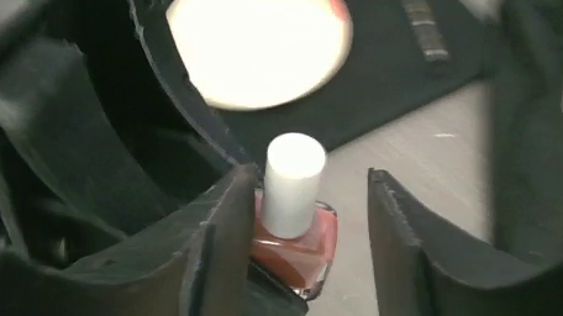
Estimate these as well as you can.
Question: How far off are the gripper fingertips from the white cap seen at [296, 156]? Use inches. A rough figure will do.
Answer: 1 inch

Question: what is distance of the small polish bottle to the camera
Use inches. A rough figure will do.
Answer: 6 inches

